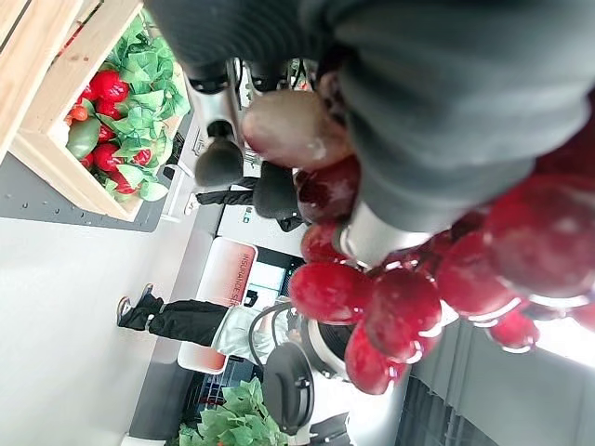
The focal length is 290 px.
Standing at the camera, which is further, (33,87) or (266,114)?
(33,87)

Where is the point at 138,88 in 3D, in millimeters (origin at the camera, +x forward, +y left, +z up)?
(459, 258, 237)

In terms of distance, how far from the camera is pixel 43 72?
0.272m

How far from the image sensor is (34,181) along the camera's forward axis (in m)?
0.424

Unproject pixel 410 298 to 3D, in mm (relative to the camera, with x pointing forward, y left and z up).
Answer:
(96, -35, -19)

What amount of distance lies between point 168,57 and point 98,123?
0.185 m

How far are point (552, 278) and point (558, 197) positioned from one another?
18 millimetres

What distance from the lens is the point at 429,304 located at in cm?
9.5

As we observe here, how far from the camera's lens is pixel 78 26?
375 millimetres

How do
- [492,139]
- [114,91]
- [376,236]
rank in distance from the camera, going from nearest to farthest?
1. [492,139]
2. [376,236]
3. [114,91]

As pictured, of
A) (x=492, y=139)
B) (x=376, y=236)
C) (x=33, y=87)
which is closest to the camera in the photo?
(x=492, y=139)

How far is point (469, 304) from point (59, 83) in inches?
17.75

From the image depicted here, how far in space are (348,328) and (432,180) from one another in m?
0.224

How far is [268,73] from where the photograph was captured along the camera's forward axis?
9.9 cm

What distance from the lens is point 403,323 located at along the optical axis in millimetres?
95

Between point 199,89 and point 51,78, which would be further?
point 51,78

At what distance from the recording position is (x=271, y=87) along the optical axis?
0.105 m

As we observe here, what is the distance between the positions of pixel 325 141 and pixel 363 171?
0.025 meters

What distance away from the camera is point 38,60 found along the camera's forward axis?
0.270m

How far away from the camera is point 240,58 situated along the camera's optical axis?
0.077 meters

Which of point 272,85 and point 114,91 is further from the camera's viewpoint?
point 114,91

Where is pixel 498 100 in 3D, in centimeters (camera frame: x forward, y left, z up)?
(4.4, -2.9, 2.1)

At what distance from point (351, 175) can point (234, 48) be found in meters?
0.046
